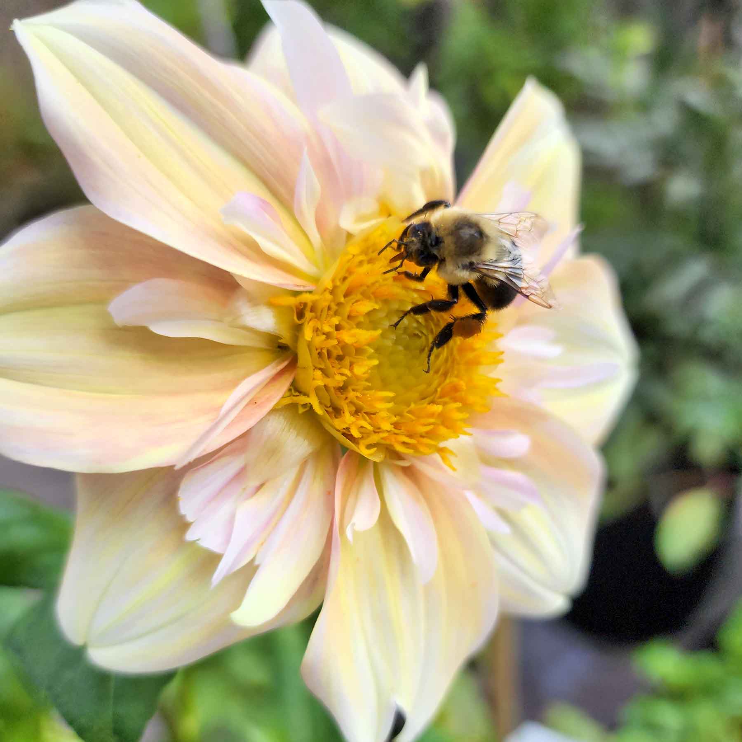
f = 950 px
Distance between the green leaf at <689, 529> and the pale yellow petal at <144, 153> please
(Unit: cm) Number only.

13.1

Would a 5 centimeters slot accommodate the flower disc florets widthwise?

yes

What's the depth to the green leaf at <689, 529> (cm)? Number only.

17.3

